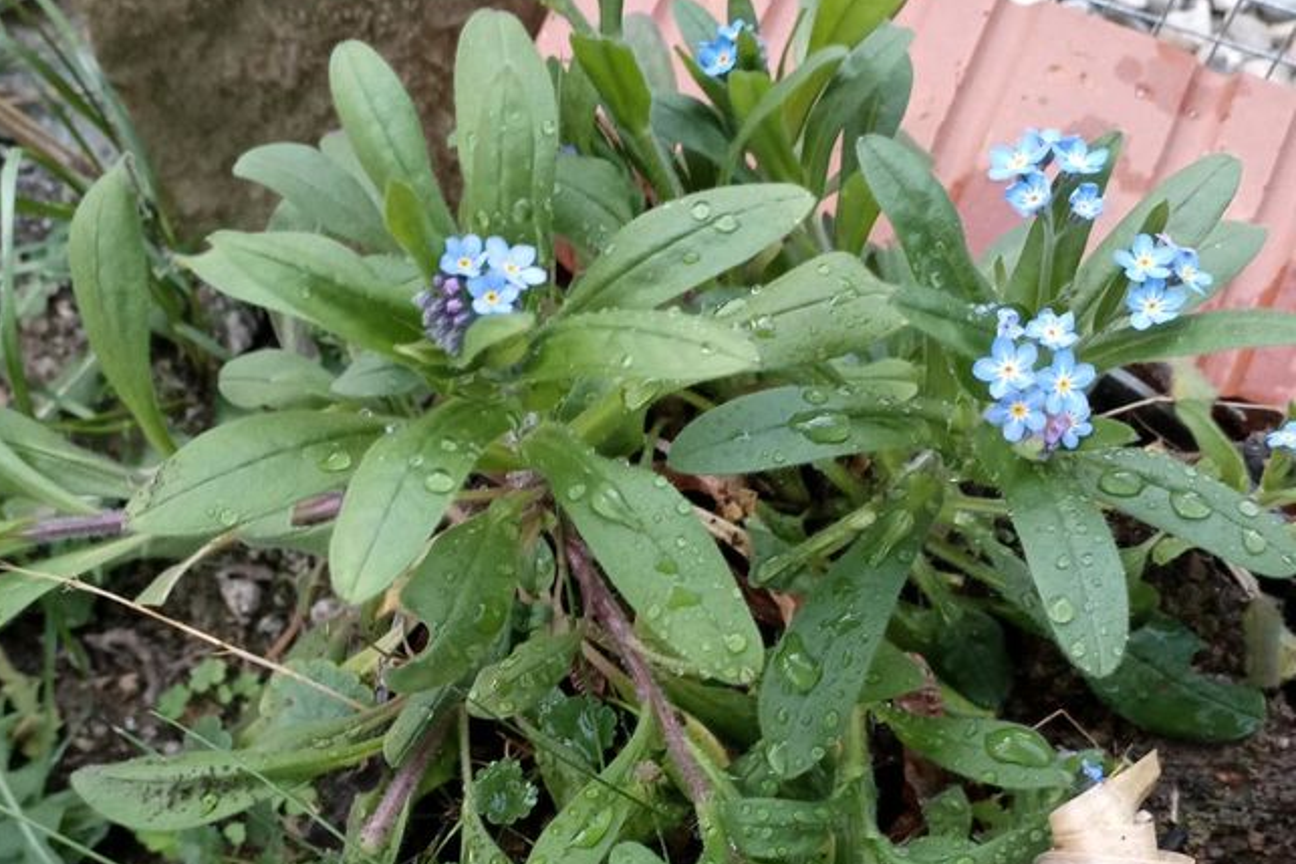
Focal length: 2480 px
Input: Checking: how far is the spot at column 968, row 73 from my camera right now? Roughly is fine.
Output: 23 inches
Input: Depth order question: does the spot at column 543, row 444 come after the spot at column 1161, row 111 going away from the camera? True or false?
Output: false
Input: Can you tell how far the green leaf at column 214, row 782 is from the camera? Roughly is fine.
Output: 20 inches
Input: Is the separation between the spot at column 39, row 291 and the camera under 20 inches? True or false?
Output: false
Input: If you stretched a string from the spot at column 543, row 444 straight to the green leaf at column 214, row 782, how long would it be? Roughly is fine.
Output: 4 inches
